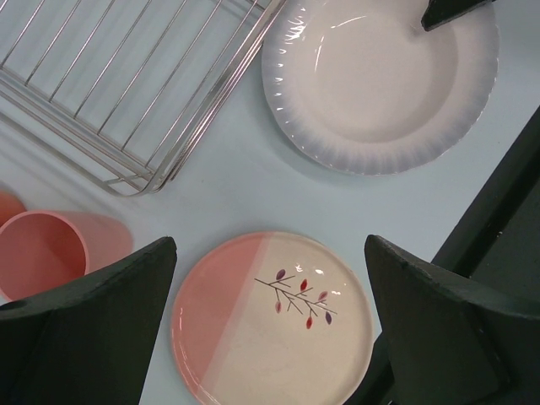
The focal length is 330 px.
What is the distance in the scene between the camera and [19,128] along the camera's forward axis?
35.0 cm

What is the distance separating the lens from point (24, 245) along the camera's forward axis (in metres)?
0.274

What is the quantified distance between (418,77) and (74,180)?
0.378 meters

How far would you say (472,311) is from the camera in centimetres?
6.9

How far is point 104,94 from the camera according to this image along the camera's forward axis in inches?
13.65

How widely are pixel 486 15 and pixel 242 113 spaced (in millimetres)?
264

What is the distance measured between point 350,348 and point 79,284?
0.310 metres

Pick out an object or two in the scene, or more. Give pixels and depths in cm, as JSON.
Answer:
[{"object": "cream-and-pink plate", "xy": [270, 325], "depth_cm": 34.1}, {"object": "orange cup", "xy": [42, 253], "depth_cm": 29.4}]

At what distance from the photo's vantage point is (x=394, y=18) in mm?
338

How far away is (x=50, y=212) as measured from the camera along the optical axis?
0.249 meters

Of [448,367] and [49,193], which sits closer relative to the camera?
[448,367]

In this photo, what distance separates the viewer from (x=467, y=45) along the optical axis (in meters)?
0.335

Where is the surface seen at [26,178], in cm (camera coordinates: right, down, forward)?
(-26.5, -2.9, 35.1)

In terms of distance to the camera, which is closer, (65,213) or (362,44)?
(65,213)

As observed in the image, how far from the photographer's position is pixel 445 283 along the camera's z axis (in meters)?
0.088

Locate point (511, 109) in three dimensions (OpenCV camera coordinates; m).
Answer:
(0.247, -0.099, 0.338)

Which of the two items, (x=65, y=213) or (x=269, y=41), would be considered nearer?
(x=65, y=213)

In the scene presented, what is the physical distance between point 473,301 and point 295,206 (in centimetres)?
27.4
